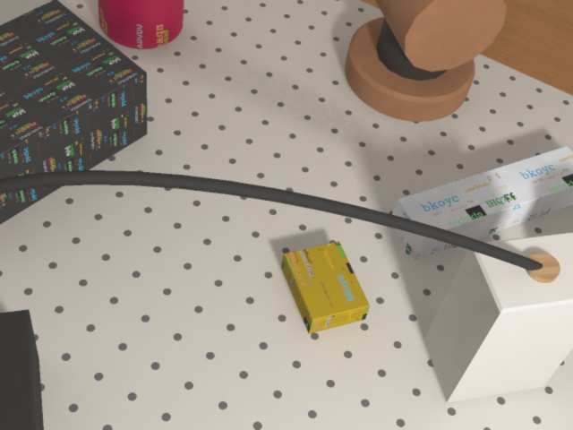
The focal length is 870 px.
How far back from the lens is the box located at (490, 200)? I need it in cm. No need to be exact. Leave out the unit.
80
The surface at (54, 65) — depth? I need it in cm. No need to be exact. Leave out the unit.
77
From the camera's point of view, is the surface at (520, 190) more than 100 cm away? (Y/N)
N.
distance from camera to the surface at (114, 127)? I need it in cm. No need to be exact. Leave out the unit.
80
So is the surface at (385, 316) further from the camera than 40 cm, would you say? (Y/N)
Y.
